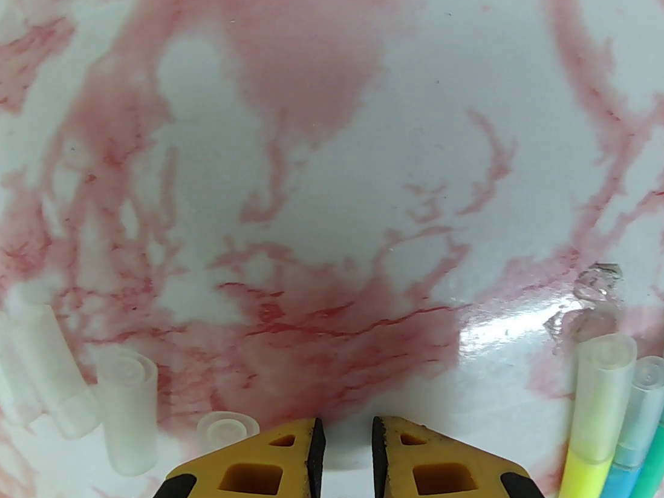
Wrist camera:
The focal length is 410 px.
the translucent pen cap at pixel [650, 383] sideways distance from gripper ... 3.5 inches to the right.
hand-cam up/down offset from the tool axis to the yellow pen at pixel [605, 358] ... 0.7 inches up.
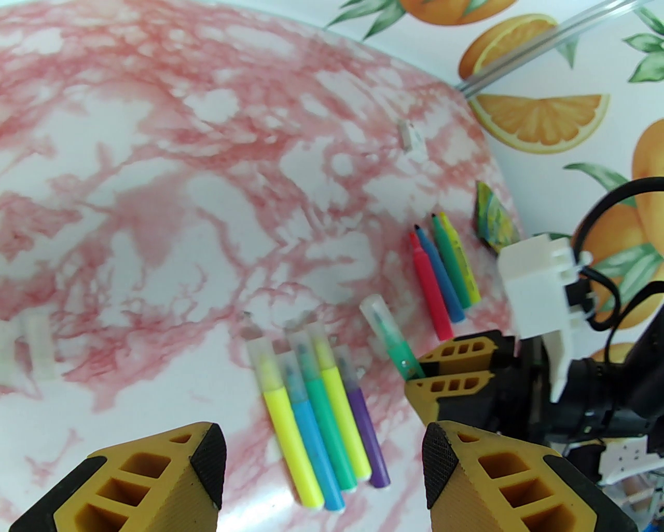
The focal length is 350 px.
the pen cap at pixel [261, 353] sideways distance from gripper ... 1.1 inches to the left.
